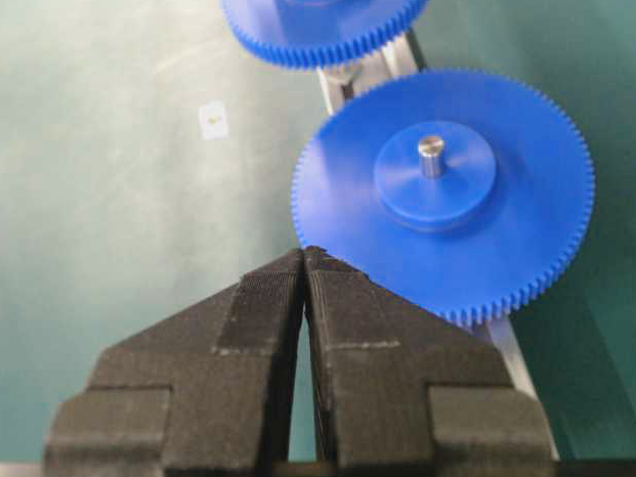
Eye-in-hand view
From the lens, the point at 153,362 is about 3.4 in away.
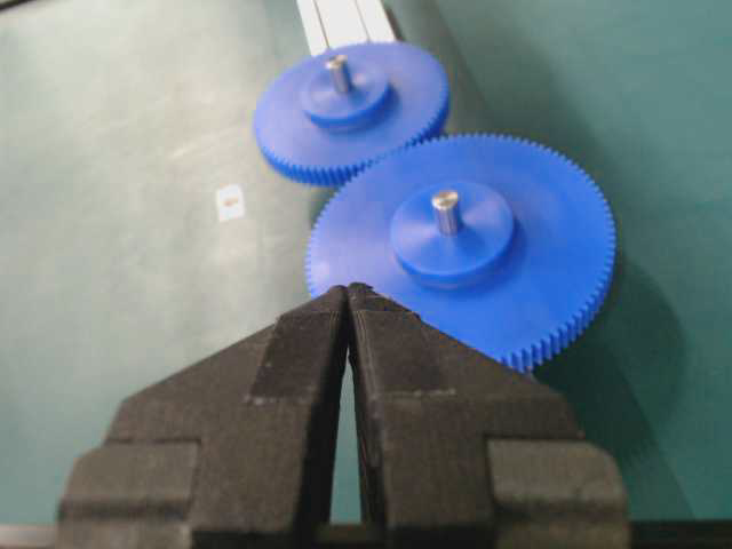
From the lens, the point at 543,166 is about 14.6 in away.
